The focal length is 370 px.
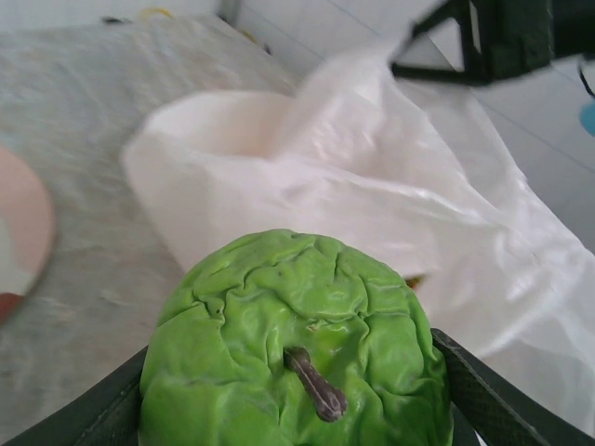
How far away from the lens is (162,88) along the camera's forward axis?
48.9cm

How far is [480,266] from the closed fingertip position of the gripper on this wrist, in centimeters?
12.6

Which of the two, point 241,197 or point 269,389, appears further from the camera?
point 241,197

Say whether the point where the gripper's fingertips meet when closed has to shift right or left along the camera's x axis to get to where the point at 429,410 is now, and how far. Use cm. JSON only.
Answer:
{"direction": "right", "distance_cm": 2.6}

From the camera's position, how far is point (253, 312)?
0.076 metres

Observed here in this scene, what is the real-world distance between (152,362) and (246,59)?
64.3 centimetres

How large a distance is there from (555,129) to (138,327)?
610 millimetres

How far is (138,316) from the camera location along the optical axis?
29.0 centimetres

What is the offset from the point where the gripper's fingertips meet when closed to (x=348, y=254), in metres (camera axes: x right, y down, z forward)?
(0.012, -0.025, 0.000)

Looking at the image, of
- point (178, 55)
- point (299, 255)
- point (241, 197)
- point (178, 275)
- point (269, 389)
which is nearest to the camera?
point (269, 389)

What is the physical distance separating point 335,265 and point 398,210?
3.95 inches

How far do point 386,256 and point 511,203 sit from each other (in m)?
0.087

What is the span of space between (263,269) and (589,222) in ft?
2.216

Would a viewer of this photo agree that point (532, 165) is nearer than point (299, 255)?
No

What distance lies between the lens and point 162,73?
1.678 ft

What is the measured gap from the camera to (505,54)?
0.207 meters

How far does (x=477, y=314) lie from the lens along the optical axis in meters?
0.172

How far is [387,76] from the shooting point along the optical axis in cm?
25.2

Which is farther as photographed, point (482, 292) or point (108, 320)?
point (108, 320)

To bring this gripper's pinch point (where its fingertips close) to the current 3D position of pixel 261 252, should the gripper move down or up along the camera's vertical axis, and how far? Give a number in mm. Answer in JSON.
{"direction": "up", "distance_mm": 26}

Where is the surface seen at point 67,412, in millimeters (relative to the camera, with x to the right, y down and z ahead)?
(-37, 30, 58)

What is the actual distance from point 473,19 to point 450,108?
5.4 cm

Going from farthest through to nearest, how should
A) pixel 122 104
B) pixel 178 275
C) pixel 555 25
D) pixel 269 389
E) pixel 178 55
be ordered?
pixel 178 55 > pixel 122 104 > pixel 178 275 > pixel 555 25 > pixel 269 389

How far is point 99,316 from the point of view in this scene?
0.917 feet

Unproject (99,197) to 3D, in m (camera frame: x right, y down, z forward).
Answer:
(-0.189, -0.026, 0.347)

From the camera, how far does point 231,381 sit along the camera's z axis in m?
0.067

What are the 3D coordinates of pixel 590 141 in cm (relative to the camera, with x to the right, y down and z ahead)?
(42.5, -12.0, 52.0)
